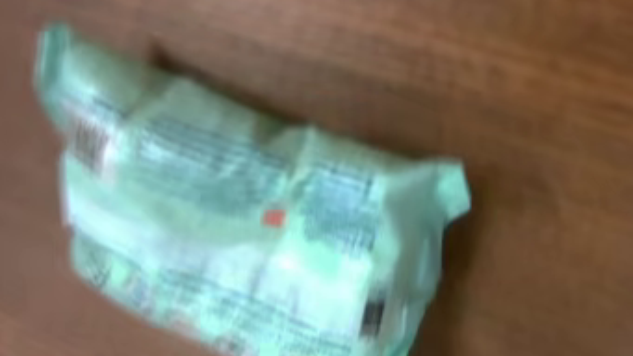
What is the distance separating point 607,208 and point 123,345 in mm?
168

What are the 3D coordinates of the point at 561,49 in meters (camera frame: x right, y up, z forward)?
(0.058, 0.031, 0.139)

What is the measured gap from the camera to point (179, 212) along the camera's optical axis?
160 millimetres

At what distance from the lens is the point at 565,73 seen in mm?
139

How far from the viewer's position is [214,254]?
16.1 centimetres

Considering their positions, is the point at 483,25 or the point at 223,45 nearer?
the point at 483,25

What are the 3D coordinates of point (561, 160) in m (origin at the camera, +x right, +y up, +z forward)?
(0.061, 0.004, 0.144)

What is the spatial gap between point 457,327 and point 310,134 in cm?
6.7

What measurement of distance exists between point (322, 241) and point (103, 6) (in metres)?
0.106

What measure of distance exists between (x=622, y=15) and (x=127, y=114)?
12.3cm

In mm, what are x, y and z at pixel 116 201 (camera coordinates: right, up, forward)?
(-53, -6, 166)

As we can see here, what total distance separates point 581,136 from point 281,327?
8.9cm

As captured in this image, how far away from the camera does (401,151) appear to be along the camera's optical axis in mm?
160

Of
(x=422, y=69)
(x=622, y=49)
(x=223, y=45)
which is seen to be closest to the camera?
(x=622, y=49)

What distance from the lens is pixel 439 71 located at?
0.499 feet

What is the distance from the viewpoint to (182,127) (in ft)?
0.513

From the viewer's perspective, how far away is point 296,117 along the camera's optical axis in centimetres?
17.2

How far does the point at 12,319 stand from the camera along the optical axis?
241 millimetres

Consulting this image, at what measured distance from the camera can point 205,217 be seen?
0.519ft

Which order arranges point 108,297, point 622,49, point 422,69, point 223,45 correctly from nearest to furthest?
point 622,49 < point 422,69 < point 223,45 < point 108,297

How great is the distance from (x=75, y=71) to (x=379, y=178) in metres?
0.089

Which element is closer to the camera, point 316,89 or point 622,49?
point 622,49

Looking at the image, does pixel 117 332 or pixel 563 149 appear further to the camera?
pixel 117 332
